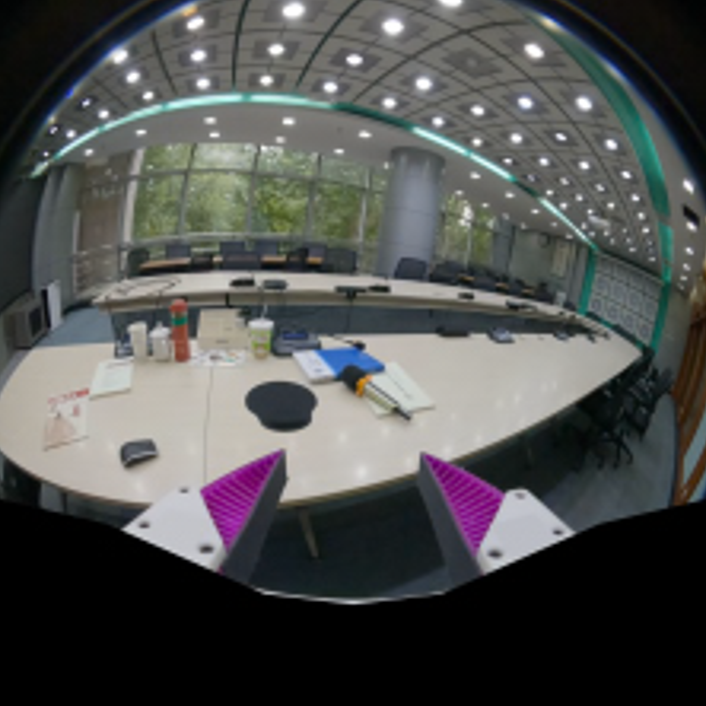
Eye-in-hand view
The distance between the lens and the surface at x=332, y=402 is 3 feet.
As for the mouse at x=138, y=453 and the table at x=475, y=395, the farther away is the table.
The nearer to the camera, of the surface at x=380, y=389 and the surface at x=335, y=281, is the surface at x=380, y=389.
Relative to the camera, the surface at x=370, y=201 is deeper than the surface at x=160, y=271 by 9 feet.
The distance separating the mouse at x=138, y=453 and the table at x=475, y=395 is roughly 4 feet.
Of the surface at x=376, y=500 and the surface at x=348, y=281, the one nearer the lens is the surface at x=376, y=500.
